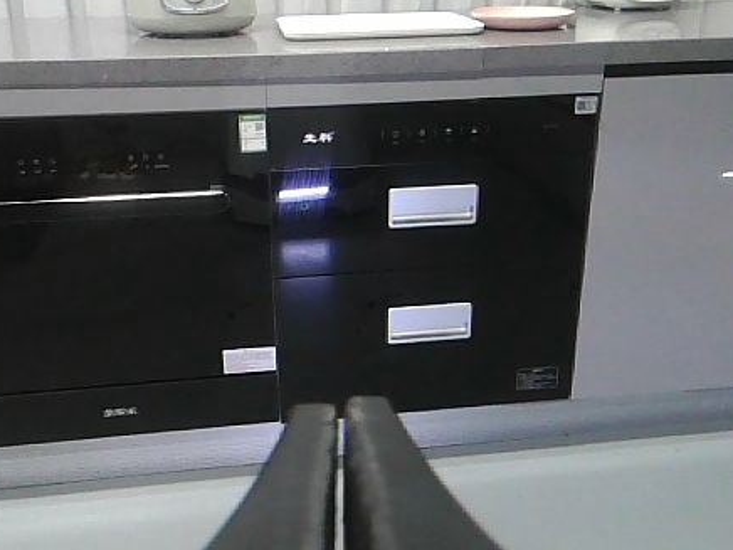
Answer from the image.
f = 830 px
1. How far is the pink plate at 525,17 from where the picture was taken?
155.1 centimeters
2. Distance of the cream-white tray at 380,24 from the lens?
163.6 centimeters
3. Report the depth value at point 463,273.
157.1 centimeters
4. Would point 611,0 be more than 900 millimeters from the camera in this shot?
yes
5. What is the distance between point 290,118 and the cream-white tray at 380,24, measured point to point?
37.0 centimeters
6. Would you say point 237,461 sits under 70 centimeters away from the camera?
no
